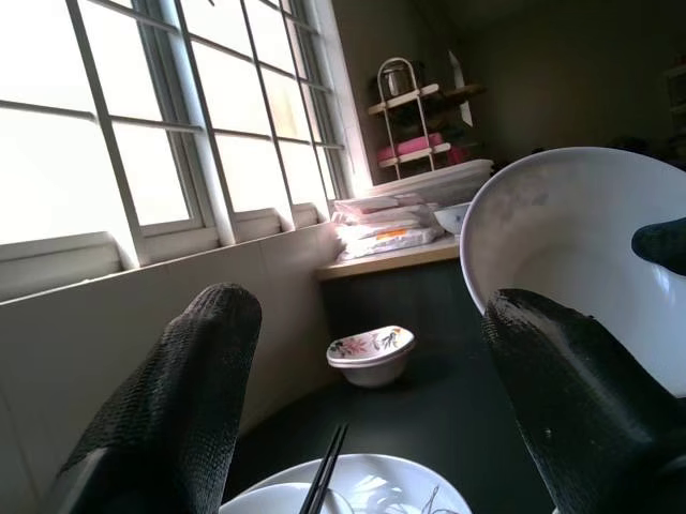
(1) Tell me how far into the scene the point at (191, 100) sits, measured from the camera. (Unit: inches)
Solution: Approximately 28.4 inches.
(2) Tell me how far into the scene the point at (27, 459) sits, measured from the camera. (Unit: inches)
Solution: Approximately 13.8 inches.
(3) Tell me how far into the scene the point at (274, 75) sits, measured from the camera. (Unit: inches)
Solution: Approximately 39.3 inches.
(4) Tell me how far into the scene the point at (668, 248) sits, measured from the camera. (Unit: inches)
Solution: Approximately 8.0 inches.
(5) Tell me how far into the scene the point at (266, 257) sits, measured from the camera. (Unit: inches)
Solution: Approximately 28.2 inches.
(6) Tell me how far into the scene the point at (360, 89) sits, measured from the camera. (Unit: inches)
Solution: Approximately 49.3 inches.
